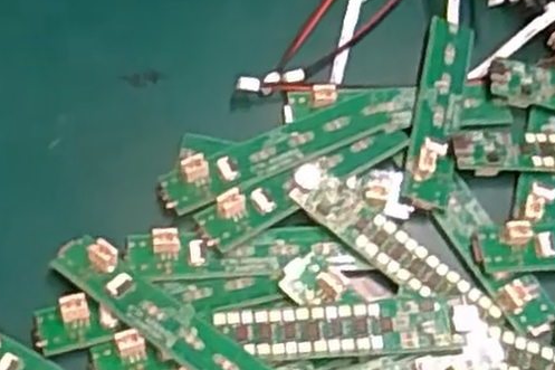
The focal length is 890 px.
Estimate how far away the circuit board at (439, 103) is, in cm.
32.3
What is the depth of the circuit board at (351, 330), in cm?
28.2
